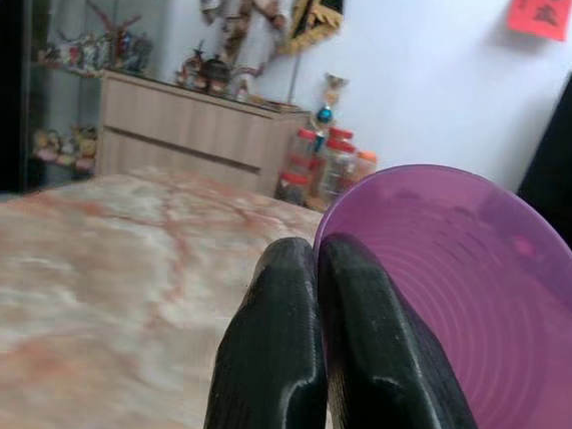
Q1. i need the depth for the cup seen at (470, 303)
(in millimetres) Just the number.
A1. 125

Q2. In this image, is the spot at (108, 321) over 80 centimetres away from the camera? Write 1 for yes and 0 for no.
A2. 0

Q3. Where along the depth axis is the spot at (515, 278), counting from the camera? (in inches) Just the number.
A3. 4.7

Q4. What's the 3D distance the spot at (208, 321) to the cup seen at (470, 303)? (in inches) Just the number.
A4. 14.0

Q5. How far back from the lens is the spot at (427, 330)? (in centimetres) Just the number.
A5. 6.6

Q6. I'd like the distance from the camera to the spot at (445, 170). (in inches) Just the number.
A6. 4.7

